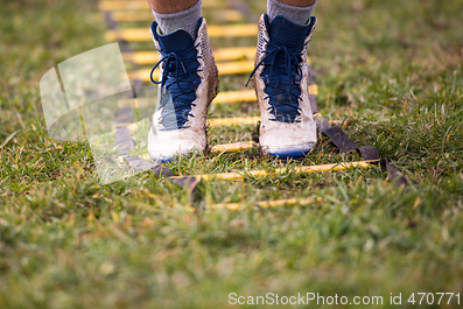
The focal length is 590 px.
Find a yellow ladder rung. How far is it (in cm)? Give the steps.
Pixel: (286, 170)
Edge pixels: (172, 177), (370, 163)
Apparent size = √((370 − 172)² + (177 − 163)²) = 198 px
True size ≈ 36.9 cm
Distance = focal length × true size / apparent size = 590 × 36.9 / 198 = 110.0 cm
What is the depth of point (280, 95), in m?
1.16
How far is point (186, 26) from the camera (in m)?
1.14
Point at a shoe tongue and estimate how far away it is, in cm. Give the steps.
Pixel: (286, 32)
Edge pixels: (265, 23), (304, 40)
Apparent size = √((304 − 265)² + (40 − 23)²) = 43 px
True size ≈ 8.3 cm
Distance = focal length × true size / apparent size = 590 × 8.3 / 43 = 113.9 cm
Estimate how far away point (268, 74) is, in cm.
117.1
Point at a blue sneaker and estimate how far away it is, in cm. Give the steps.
Pixel: (283, 88)
Edge pixels: (280, 15), (288, 159)
Apparent size = √((288 − 280)² + (159 − 15)²) = 144 px
True size ≈ 28.3 cm
Distance = focal length × true size / apparent size = 590 × 28.3 / 144 = 116.0 cm
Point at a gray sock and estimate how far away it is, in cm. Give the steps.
Pixel: (288, 11)
Edge pixels: (267, 5), (310, 15)
Apparent size = √((310 − 267)² + (15 − 5)²) = 44 px
True size ≈ 8.6 cm
Distance = focal length × true size / apparent size = 590 × 8.6 / 44 = 115.3 cm
